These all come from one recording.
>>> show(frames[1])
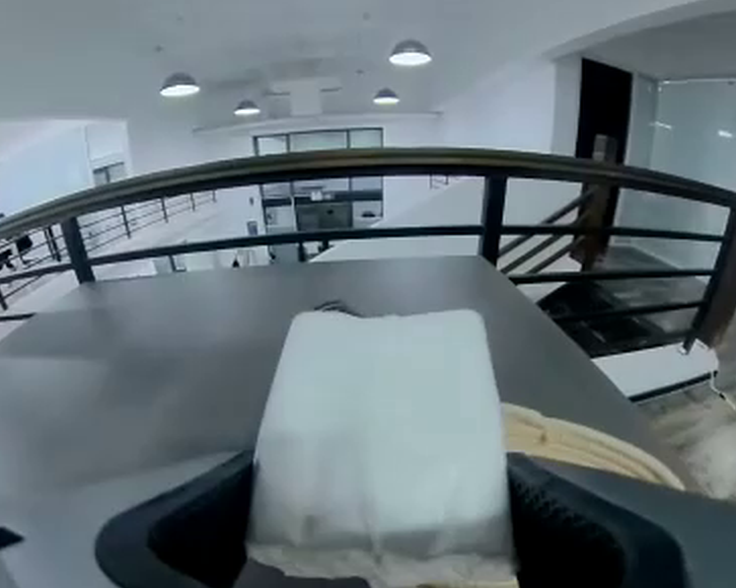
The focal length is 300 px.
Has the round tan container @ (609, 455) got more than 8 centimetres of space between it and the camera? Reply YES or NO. YES
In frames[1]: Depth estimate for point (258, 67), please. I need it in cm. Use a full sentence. The distance between the camera and point (258, 67) comes out to 543.4 centimetres.
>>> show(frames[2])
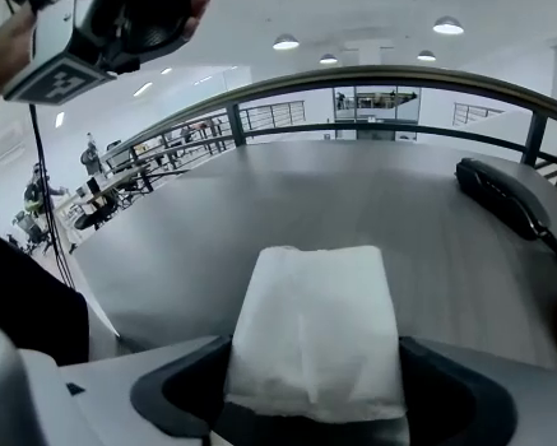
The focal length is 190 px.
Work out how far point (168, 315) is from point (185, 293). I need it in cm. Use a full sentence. The straight-line distance between point (168, 315) and point (185, 293) is 3.0 centimetres.
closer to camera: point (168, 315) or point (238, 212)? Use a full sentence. When point (168, 315) and point (238, 212) are compared by distance to the camera, the closer is point (168, 315).
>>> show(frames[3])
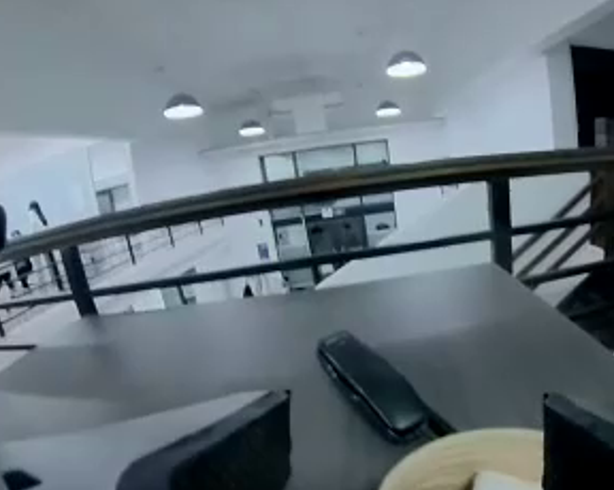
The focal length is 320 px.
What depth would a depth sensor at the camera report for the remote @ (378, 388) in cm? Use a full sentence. The remote @ (378, 388) has a depth from the camera of 32.8 centimetres.
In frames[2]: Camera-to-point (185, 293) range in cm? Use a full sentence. In camera coordinates, point (185, 293) has a depth of 20.5 centimetres.
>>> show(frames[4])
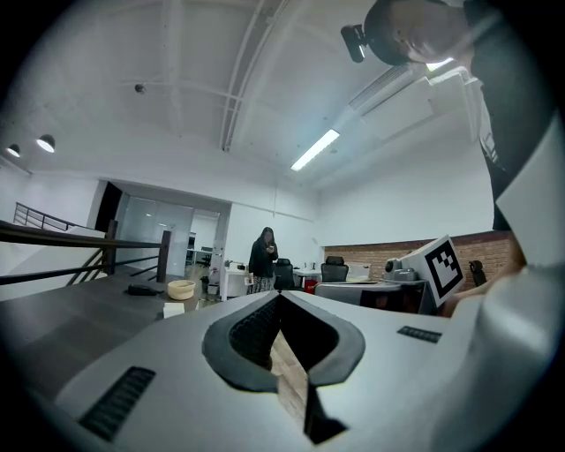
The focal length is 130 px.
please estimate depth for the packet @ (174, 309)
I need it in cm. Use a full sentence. The camera is separated from the packet @ (174, 309) by 48.8 centimetres.
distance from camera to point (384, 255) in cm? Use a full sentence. The camera sees point (384, 255) at a depth of 219.6 centimetres.
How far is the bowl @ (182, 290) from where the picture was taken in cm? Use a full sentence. The estimated depth of the bowl @ (182, 290) from the camera is 70.6 centimetres.
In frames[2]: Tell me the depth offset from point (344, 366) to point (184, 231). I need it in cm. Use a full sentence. The extra depth of point (184, 231) over point (344, 366) is 27.7 centimetres.
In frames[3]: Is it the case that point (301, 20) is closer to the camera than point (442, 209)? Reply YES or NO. NO
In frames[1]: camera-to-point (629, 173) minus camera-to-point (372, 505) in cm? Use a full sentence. The additional distance from the camera to point (629, 173), beyond point (372, 505), is 77.4 centimetres.
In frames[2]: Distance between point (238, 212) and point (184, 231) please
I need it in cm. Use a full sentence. Point (184, 231) lies at a distance from point (238, 212) of about 10.2 centimetres.
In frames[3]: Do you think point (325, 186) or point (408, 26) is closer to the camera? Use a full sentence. For point (325, 186) versus point (408, 26), closer to the camera is point (325, 186).
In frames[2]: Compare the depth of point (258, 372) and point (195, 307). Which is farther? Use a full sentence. Between point (258, 372) and point (195, 307), the one lying at greater depth is point (195, 307).
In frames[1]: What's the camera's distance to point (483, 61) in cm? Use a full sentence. The image puts point (483, 61) at a depth of 374.8 centimetres.
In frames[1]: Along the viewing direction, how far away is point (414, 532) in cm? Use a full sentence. The distance between the camera and point (414, 532) comes out to 6.0 centimetres.
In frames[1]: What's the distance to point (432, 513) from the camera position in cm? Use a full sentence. The range from the camera to point (432, 513) is 6.1 centimetres.
